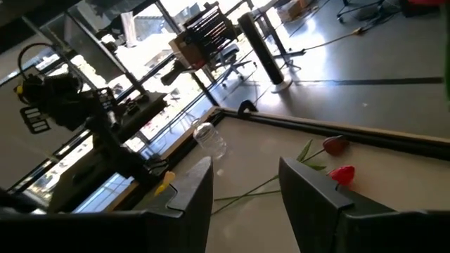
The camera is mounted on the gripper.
As viewed by the camera, the red tulip at pixel (342, 174) sits, relative to the gripper fingers, on the right.
Best lateral move for the gripper to line up with the leaf at pixel (304, 153): right.
